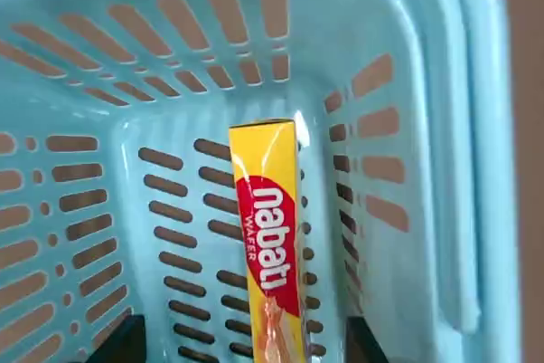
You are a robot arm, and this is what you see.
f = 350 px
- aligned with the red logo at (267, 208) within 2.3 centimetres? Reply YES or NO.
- NO.
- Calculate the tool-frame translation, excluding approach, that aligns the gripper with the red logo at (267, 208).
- Right: 0.8 centimetres, then up: 4.6 centimetres.
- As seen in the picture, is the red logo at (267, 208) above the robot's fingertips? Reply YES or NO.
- YES.
